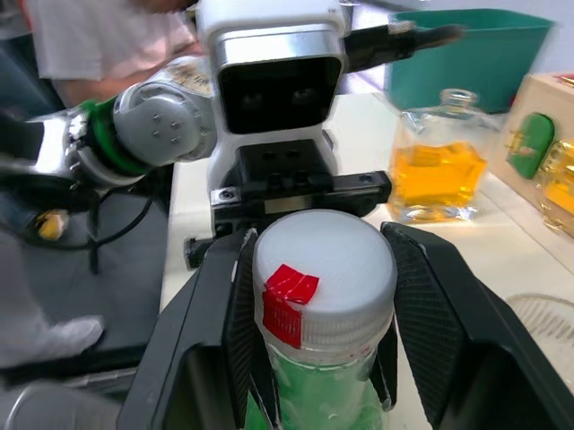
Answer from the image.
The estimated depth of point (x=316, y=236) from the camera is nine centimetres.
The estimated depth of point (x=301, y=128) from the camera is fourteen centimetres.
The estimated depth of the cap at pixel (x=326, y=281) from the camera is eight centimetres.
